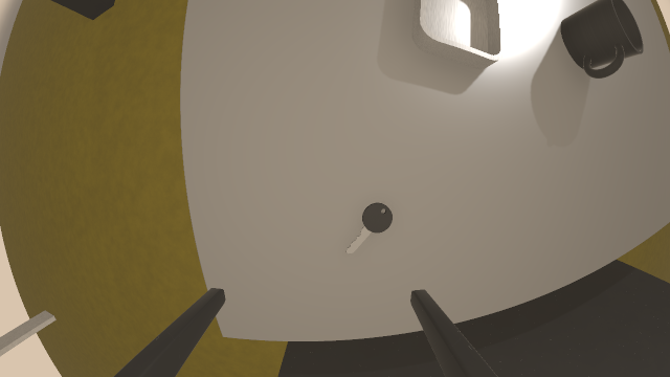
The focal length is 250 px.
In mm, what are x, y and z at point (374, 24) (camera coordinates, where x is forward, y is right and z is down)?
(181, 33, -139)

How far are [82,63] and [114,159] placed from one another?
2.546 feet

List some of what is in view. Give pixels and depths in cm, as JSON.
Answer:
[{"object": "key", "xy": [372, 223], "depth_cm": 19.7}]

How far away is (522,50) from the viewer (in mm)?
177

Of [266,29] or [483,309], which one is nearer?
[266,29]

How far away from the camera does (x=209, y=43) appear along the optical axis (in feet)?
0.608

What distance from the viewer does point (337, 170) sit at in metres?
0.196

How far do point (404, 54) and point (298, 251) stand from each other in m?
0.187

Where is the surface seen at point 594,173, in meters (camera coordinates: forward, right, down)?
(0.188, 0.312, -0.018)

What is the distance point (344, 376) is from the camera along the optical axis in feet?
1.222

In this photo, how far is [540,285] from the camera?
0.671 ft

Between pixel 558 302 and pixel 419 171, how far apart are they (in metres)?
0.623

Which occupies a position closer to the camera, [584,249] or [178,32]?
[584,249]

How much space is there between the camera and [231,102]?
7.55 inches

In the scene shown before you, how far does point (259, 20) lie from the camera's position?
0.182 meters

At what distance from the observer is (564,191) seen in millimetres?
192

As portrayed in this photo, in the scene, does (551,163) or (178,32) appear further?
(178,32)

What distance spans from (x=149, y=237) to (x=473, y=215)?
123.6cm
